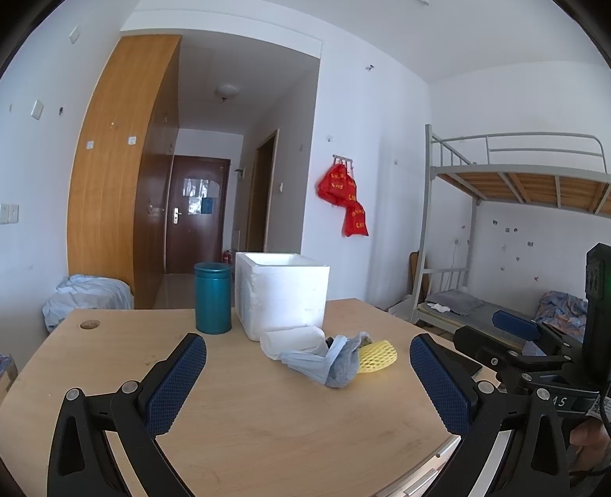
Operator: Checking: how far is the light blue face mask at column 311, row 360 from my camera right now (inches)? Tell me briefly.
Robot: The light blue face mask at column 311, row 360 sits 13.3 inches from the camera.
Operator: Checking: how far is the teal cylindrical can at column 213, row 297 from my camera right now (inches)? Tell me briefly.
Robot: The teal cylindrical can at column 213, row 297 sits 18.4 inches from the camera.
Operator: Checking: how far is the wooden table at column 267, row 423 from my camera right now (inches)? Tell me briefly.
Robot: The wooden table at column 267, row 423 sits 9.5 inches from the camera.
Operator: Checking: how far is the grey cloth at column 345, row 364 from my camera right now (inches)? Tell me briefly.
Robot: The grey cloth at column 345, row 364 sits 13.9 inches from the camera.
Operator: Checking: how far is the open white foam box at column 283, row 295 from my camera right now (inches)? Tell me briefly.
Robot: The open white foam box at column 283, row 295 sits 18.7 inches from the camera.
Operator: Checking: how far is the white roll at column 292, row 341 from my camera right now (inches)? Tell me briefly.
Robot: The white roll at column 292, row 341 sits 16.9 inches from the camera.
